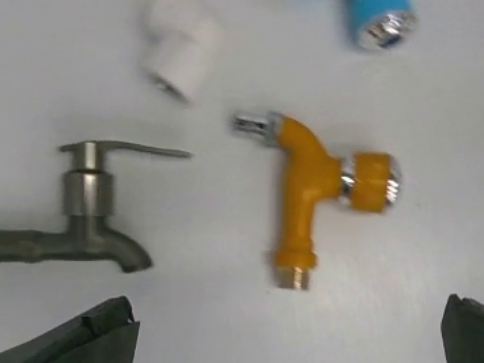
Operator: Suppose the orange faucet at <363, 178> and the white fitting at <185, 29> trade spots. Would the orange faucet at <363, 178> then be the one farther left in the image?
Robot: yes
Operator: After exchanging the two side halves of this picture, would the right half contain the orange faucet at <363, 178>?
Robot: no
